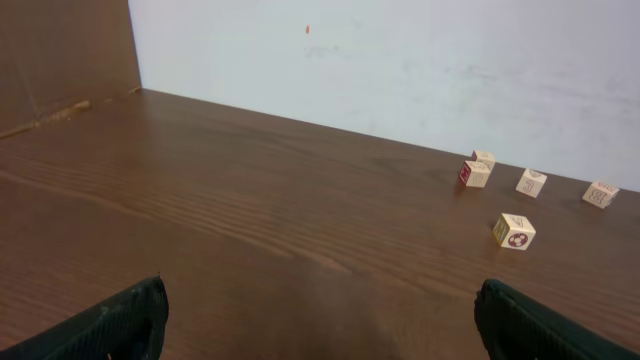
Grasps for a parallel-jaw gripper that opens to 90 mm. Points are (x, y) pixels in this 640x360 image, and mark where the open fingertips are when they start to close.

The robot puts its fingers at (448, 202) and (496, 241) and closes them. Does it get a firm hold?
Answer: No

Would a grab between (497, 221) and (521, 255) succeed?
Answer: Yes

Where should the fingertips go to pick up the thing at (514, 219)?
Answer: [[483, 218], [541, 259]]

